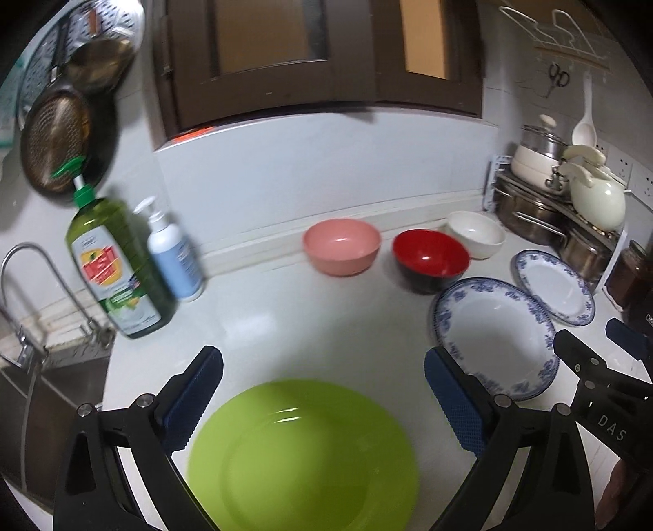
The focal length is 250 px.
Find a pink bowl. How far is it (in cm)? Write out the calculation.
Position in the image: (341, 248)
Edge pixels: (303, 247), (379, 247)
Size in pixels = 379 - 303 = 76 px
True size ≈ 12.3 cm
Distance = focal length × true size / size in pixels = 250 × 12.3 / 76 = 40.5 cm
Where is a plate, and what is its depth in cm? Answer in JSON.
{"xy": [291, 454], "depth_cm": 19.8}
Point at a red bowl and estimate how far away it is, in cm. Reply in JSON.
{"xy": [432, 260], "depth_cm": 38.1}
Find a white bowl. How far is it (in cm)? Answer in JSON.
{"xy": [481, 235], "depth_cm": 44.6}
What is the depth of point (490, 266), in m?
0.394
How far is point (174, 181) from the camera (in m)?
0.322
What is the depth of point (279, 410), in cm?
22.9
